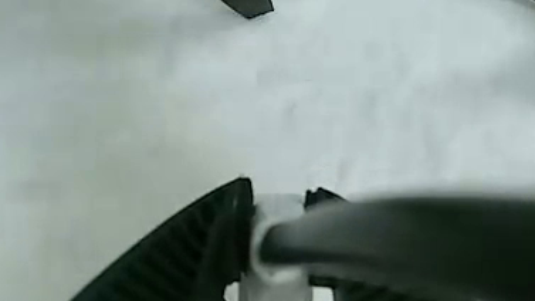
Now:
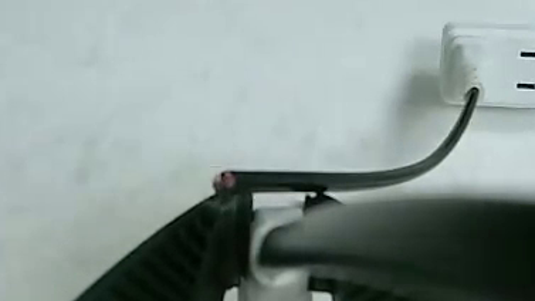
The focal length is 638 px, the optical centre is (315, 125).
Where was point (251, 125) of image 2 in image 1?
[339, 55]
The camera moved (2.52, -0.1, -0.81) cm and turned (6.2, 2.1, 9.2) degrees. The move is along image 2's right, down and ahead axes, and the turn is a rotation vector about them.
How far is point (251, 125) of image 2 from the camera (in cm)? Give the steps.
Match in image 1: (339, 55)
Lens distortion: small
Without the rotation = (339, 55) rotated by (-6.2, -2.1, -9.2) degrees = (310, 123)
Parallax in x = 310 - 251 = 59 px
Pixels from centre = 310 - 315 = -5 px
Depth = (focal length × move right - pixels from centre × move ahead) / parallax = (638 × 2.52 - (-5) × (-0.81)) / 59 = (1607.76 - 4.05) / 59 = 1603.71 / 59 = 27.2 cm
